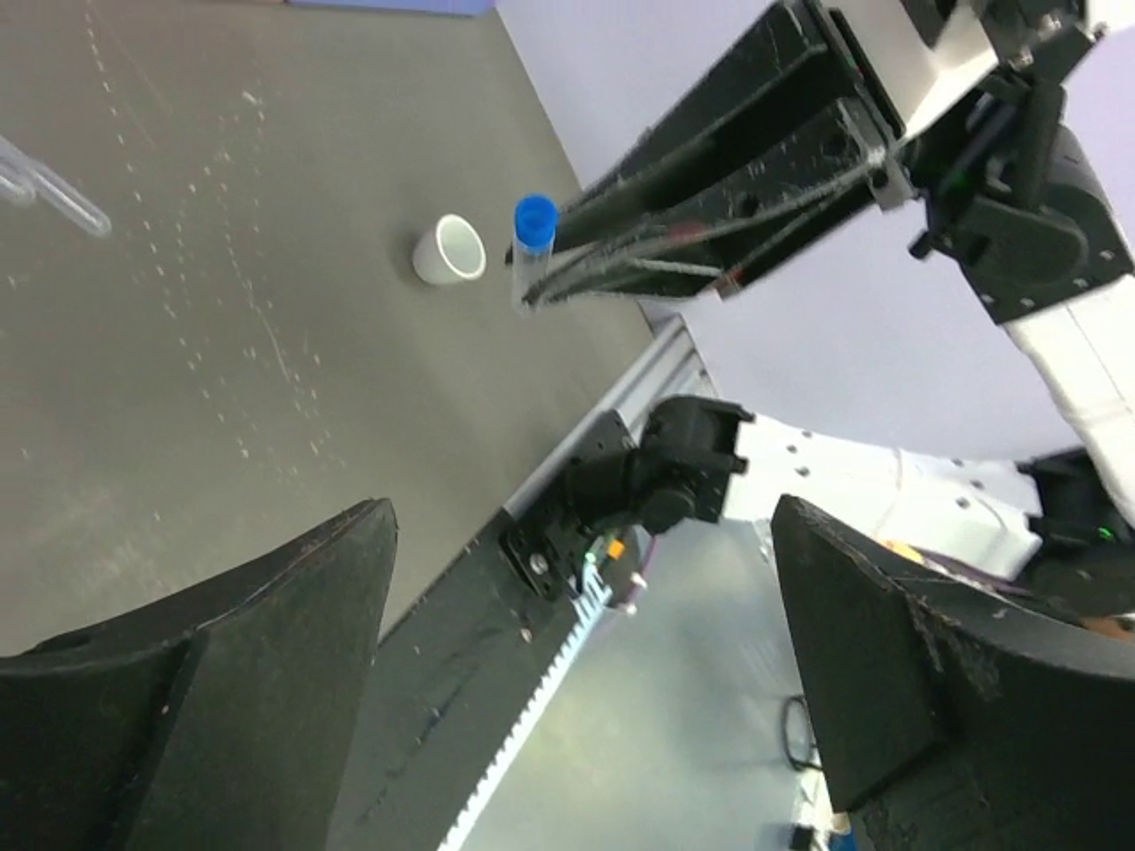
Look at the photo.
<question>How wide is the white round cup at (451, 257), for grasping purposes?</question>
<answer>49 millimetres</answer>
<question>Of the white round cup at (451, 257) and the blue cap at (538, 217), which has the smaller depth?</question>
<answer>the blue cap</answer>
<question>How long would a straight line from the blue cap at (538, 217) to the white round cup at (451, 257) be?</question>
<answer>298 millimetres</answer>
